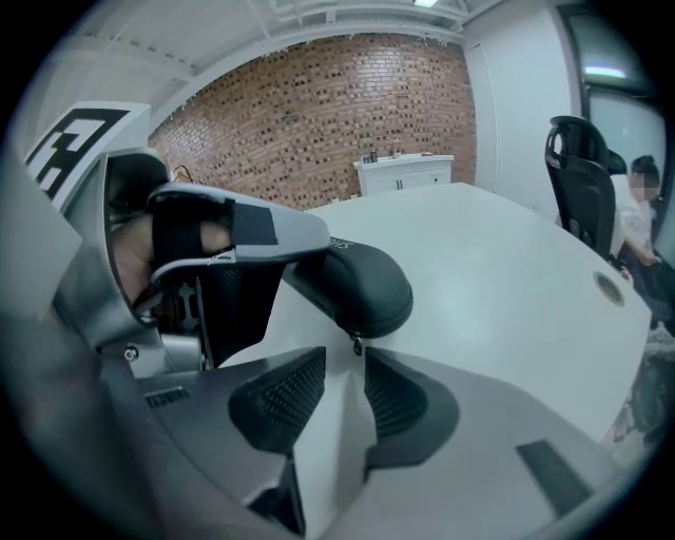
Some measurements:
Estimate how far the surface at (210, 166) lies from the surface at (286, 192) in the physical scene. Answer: 1.08 m
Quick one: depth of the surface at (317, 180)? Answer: 1.76 m
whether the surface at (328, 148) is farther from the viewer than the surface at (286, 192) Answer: nope
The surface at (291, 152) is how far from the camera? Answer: 1.54 m
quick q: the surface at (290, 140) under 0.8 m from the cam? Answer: nope
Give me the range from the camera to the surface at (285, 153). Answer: 1.54 m
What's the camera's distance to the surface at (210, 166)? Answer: 1.47 m
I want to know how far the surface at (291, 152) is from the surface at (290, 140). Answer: 0.13 m
